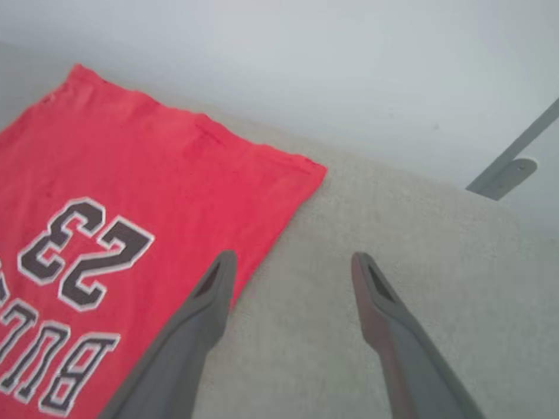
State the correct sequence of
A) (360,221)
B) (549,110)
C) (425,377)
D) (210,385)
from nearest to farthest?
(425,377) < (210,385) < (360,221) < (549,110)

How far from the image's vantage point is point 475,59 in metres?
0.32

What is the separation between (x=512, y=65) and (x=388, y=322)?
1.264ft

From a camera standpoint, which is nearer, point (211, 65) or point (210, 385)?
point (210, 385)

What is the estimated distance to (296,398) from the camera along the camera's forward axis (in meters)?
0.22

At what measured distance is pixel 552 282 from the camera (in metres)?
0.28

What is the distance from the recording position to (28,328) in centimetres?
23.3

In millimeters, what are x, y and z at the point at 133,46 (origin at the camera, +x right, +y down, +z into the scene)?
(-238, -266, 474)

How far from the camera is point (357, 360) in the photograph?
0.24 m

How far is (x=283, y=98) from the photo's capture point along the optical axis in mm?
465

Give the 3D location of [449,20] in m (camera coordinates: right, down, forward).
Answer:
(0.181, -0.201, 0.300)

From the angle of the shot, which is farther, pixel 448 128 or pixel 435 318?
pixel 448 128

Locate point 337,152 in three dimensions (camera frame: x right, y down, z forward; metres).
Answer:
(0.068, -0.066, 0.340)

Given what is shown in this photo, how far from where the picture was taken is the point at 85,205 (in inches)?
11.29

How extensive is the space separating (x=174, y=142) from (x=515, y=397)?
401 millimetres

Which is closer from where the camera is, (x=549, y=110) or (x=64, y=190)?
(x=64, y=190)

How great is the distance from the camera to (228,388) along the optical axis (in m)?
0.23

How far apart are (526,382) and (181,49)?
1.889 ft

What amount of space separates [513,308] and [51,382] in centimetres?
39.4

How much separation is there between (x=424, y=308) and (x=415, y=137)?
0.29 m

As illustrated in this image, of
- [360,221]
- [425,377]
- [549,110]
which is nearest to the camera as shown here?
[425,377]

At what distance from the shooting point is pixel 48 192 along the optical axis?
294mm

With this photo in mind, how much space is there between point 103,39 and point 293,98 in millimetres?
332
